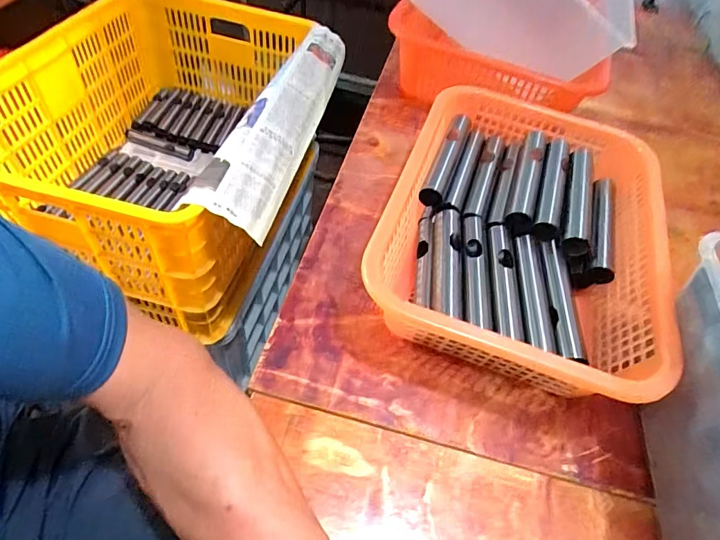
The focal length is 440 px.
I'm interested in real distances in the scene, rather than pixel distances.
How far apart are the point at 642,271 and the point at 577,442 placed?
165mm

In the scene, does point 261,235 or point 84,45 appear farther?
point 84,45

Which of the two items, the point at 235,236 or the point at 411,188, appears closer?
the point at 411,188

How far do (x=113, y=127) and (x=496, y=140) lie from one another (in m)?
0.789

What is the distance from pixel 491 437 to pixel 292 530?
18.8cm

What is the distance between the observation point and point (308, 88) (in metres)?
0.732

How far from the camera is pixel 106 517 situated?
367 millimetres

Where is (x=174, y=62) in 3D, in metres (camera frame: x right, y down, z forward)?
(-0.438, -0.491, 1.047)

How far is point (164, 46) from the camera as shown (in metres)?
1.006

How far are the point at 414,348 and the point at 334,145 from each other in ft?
4.483

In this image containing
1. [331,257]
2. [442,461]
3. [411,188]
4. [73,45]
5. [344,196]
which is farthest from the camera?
[73,45]

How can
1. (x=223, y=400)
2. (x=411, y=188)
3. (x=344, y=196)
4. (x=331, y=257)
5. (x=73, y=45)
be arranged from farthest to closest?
(x=73, y=45), (x=344, y=196), (x=331, y=257), (x=411, y=188), (x=223, y=400)

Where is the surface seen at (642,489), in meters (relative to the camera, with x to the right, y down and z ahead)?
(0.231, 0.180, 0.362)

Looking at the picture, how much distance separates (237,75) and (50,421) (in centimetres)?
93.0

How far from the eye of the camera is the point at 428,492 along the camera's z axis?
344 mm

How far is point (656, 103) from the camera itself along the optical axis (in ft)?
2.349

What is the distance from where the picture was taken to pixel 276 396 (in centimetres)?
37.8

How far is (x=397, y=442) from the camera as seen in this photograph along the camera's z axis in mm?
364

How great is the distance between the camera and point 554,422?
386mm

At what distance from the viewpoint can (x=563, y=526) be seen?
1.115ft

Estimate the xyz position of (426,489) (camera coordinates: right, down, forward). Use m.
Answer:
(0.052, 0.171, 0.345)

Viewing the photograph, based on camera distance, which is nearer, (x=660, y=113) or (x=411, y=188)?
(x=411, y=188)

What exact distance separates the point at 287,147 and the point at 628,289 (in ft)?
1.594
